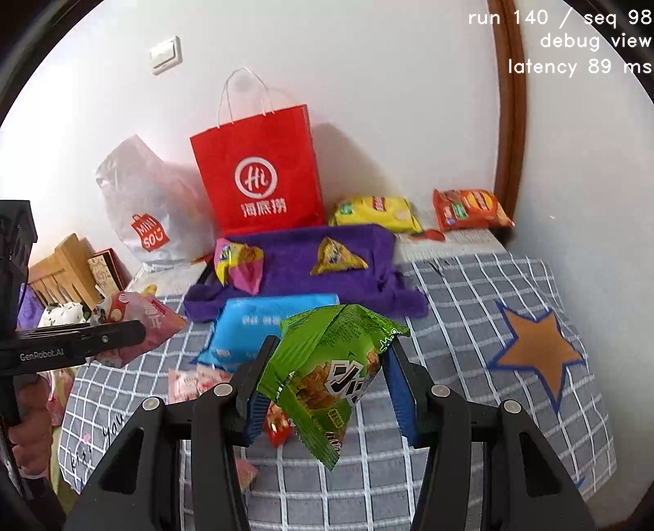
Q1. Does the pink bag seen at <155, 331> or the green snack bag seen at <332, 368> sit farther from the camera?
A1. The pink bag is further away.

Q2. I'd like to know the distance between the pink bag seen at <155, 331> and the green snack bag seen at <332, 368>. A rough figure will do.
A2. Somewhere around 16 centimetres.

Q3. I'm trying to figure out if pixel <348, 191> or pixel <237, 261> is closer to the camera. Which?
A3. pixel <237, 261>

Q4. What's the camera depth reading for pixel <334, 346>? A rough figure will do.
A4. About 9 centimetres from the camera.

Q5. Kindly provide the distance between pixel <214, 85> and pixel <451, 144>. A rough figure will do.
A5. roughly 56 centimetres

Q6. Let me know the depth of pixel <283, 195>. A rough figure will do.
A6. The depth is 46 centimetres.

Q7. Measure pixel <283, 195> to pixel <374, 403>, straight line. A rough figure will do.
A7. They're about 39 centimetres apart.

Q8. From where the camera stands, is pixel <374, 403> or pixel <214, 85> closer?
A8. Pixel <374, 403> is nearer.

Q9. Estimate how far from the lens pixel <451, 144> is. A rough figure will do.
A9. It's roughly 49 centimetres from the lens.

